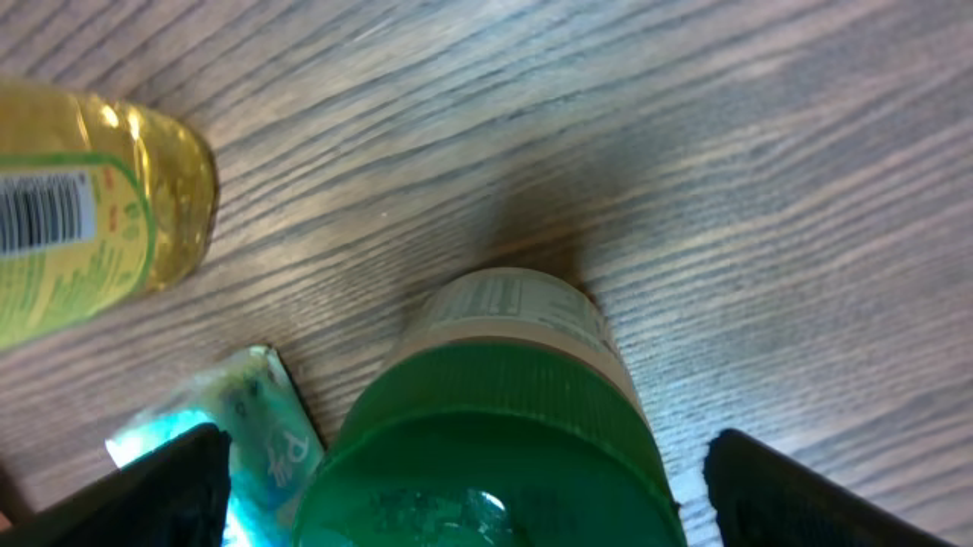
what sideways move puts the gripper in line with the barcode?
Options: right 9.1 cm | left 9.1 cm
left 9.1 cm

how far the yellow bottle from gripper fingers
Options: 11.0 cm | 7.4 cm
11.0 cm

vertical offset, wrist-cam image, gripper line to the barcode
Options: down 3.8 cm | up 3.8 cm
up 3.8 cm

